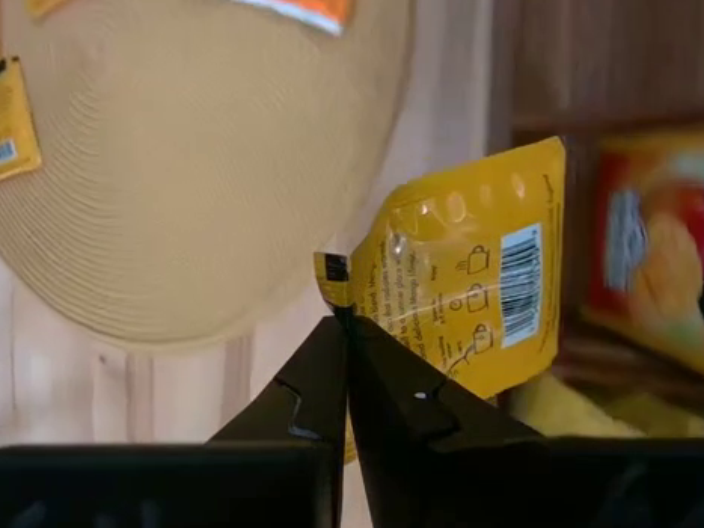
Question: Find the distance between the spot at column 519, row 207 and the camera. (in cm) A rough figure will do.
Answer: About 13 cm from the camera.

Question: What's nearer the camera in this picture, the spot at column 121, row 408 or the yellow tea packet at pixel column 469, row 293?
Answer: The yellow tea packet at pixel column 469, row 293 sits closer.

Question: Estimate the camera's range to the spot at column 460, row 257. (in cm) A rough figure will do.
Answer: It's 13 cm away.

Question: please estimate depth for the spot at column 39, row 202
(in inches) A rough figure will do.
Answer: About 12 in.

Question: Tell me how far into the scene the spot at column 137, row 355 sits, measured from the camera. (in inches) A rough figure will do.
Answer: The camera is 12 in from the spot at column 137, row 355.

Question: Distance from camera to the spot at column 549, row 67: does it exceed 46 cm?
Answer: no

